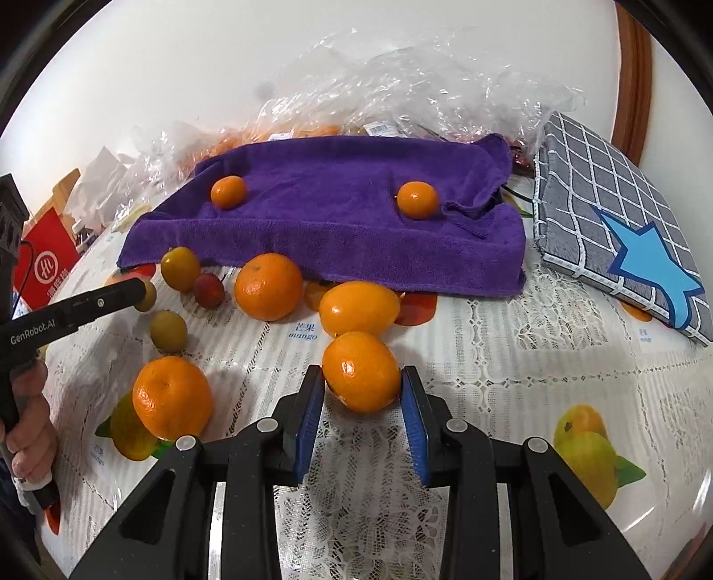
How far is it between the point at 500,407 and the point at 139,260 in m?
0.327

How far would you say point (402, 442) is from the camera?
0.110 metres

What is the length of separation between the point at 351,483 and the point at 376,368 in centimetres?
5.3

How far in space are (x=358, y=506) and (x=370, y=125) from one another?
39.8 centimetres

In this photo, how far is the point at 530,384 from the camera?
0.394 ft

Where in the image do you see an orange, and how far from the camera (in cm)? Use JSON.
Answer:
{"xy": [361, 372], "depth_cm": 10.4}

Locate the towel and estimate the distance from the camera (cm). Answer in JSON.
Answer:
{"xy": [347, 213], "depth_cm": 22.6}

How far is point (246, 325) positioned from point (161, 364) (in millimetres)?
64

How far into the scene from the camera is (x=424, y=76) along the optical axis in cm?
28.6

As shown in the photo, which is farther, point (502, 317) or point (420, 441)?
point (502, 317)

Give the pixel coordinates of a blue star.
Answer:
[623, 222]

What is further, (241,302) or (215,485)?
(241,302)

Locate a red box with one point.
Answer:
(44, 267)

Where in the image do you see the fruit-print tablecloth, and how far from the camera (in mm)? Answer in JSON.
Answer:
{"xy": [512, 339], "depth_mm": 140}

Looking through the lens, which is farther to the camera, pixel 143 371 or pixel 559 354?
pixel 559 354

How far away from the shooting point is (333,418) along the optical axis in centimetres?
11.9

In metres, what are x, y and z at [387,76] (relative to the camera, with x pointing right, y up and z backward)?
(0.040, 0.345, -0.312)

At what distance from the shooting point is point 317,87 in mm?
341

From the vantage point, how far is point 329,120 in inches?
13.90

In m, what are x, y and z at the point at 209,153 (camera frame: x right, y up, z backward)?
(-0.255, 0.250, -0.358)

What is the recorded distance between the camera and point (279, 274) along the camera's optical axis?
146 millimetres

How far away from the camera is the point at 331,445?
0.111 meters
